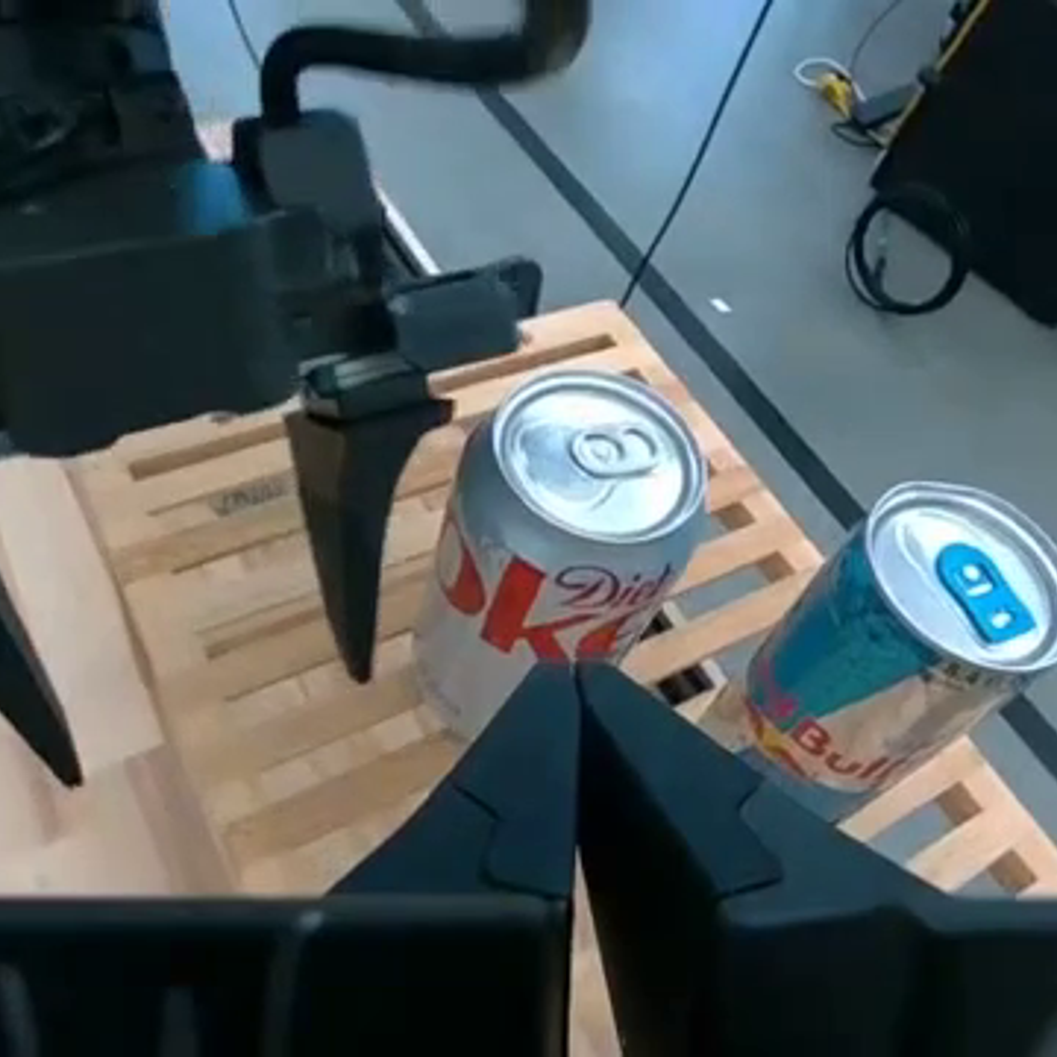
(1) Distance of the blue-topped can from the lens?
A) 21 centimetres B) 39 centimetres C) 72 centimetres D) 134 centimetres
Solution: A
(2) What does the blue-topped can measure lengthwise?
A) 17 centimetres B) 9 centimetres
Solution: B
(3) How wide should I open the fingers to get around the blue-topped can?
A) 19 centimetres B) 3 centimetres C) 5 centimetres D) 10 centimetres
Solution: C
